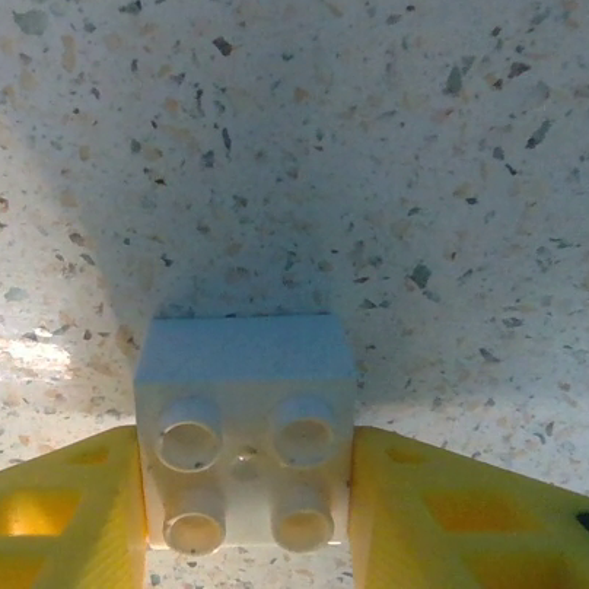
Operator: Camera-to-white lego brick range?
Robot: 8.1 cm
Operator: Before I pick it up, is the white lego brick wider than 1.8 cm? (yes/no)
Robot: yes
